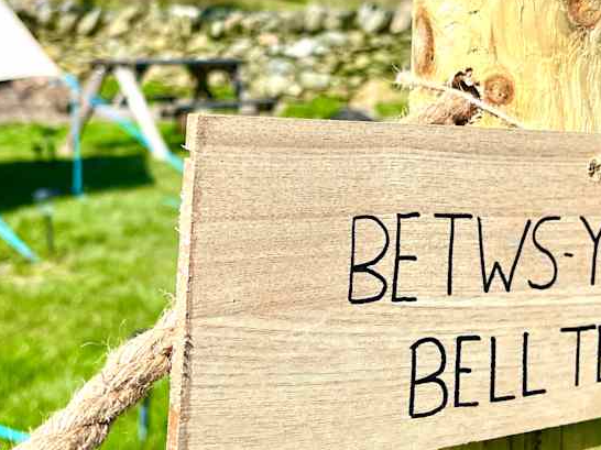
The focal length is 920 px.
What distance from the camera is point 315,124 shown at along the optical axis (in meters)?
0.71

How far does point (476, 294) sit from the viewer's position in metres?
0.82

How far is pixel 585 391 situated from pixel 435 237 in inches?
10.1

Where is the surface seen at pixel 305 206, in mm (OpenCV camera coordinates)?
(4, -15, 716)

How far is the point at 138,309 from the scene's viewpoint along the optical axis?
12.4 feet

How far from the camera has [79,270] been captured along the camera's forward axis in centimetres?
434

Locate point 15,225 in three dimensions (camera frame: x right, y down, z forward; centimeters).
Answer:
(-159, 0, 511)

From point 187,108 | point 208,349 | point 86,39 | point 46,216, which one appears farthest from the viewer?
point 86,39

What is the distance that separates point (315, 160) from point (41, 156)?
22.3 ft

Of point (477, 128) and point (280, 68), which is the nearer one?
point (477, 128)

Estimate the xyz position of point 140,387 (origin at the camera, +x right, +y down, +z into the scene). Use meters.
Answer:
(-0.13, 0.13, 0.74)

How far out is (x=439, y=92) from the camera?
0.89 metres

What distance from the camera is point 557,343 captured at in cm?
89

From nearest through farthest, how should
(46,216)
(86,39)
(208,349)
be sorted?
(208,349) < (46,216) < (86,39)

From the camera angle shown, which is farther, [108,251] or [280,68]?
[280,68]

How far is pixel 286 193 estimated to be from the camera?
0.70 meters

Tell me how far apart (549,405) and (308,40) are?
9.23 meters

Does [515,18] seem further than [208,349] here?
Yes

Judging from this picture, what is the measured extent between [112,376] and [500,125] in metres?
0.42

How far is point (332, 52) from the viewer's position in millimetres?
9642

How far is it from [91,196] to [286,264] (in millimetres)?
5424

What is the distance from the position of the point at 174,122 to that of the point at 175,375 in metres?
8.03

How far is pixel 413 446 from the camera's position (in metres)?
0.81
